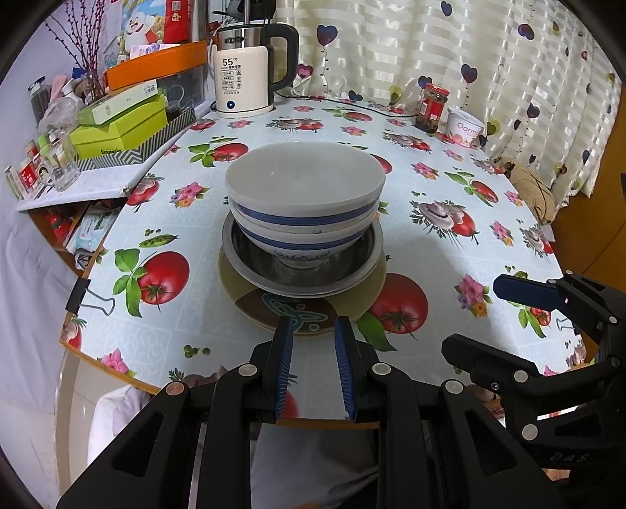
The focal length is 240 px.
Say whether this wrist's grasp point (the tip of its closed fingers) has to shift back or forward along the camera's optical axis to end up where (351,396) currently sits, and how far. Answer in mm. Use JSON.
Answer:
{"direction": "back", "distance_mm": 59}

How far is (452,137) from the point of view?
51.5 cm

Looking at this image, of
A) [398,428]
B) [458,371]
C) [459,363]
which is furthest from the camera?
[458,371]

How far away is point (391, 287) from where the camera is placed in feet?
0.772

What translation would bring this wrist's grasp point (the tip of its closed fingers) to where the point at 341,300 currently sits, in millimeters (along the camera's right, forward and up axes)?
(24, 59, 5)

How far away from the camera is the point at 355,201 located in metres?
0.128

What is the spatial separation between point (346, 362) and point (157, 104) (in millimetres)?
591

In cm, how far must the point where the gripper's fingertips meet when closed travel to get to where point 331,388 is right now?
8.1

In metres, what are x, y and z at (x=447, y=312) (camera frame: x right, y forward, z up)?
(0.143, 0.221, -0.052)

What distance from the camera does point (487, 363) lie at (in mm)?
83

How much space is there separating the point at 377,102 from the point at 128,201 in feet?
2.309

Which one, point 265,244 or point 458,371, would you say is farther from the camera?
point 458,371

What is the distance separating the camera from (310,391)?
0.173 metres

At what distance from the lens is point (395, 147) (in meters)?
0.426

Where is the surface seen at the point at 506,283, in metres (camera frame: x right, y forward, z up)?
(0.148, 0.137, -0.015)

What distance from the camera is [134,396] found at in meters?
0.151

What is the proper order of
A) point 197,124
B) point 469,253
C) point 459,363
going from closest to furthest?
point 459,363 → point 469,253 → point 197,124

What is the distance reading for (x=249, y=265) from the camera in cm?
17.9

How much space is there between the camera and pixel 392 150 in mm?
414

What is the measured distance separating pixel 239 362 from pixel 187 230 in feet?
0.563

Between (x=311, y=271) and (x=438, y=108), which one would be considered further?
(x=438, y=108)

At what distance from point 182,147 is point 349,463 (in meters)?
0.557

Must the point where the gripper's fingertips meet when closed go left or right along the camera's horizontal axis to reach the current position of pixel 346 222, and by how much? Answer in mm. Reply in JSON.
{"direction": "right", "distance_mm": 20}

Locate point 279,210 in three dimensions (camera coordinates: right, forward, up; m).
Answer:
(-0.017, 0.126, 0.028)

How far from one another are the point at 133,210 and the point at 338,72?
616 millimetres

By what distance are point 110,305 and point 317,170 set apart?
0.260 metres

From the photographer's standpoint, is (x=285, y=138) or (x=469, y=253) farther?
(x=285, y=138)
